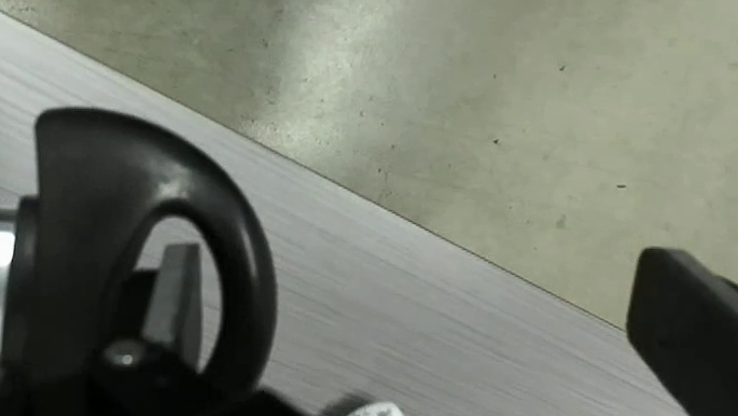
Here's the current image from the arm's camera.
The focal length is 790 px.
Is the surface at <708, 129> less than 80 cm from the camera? no
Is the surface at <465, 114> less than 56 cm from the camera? no
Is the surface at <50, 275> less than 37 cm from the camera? yes
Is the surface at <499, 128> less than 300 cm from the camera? yes
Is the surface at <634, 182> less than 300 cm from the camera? yes
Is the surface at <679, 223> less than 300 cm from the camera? yes
